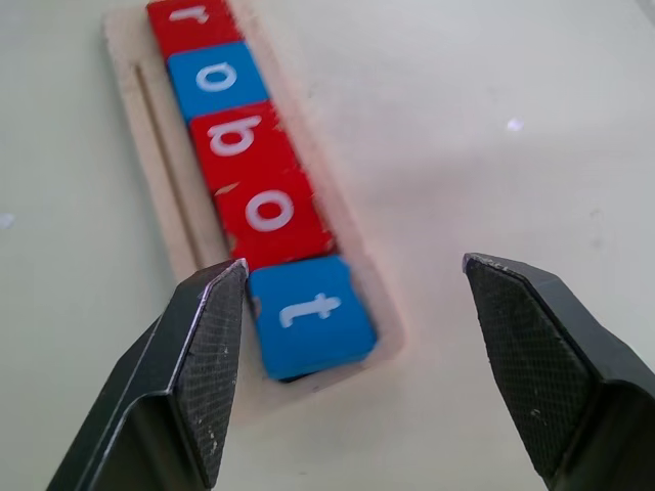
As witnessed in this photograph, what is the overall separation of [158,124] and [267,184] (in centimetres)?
5.1

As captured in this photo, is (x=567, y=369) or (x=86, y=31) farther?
(x=86, y=31)

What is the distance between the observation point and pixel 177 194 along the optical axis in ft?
0.457

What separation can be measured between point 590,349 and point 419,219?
0.088m

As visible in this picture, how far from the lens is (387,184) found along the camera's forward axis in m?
0.150

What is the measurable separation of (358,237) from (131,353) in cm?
9.0

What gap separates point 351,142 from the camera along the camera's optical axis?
0.515 ft

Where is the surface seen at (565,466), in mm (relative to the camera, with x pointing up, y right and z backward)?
(-36, 39, -65)

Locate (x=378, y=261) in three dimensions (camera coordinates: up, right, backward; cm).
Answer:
(-0.6, 1.9, -13.8)

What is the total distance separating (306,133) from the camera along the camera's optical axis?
0.507 ft

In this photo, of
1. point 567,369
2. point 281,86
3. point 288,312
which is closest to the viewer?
point 567,369

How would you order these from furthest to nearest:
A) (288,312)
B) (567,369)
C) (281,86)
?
(281,86), (288,312), (567,369)

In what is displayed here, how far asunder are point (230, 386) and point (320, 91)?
4.91 inches

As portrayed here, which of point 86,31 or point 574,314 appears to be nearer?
point 574,314

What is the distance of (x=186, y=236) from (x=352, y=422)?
0.078 meters

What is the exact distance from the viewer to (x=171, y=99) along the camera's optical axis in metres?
0.153

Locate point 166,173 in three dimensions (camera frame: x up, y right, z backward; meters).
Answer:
(0.025, -0.055, -0.142)

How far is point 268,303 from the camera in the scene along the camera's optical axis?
0.116m

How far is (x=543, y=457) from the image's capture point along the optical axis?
2.73 inches

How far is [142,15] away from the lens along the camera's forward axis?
17.5cm

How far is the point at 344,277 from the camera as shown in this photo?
0.122m

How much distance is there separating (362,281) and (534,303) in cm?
6.7
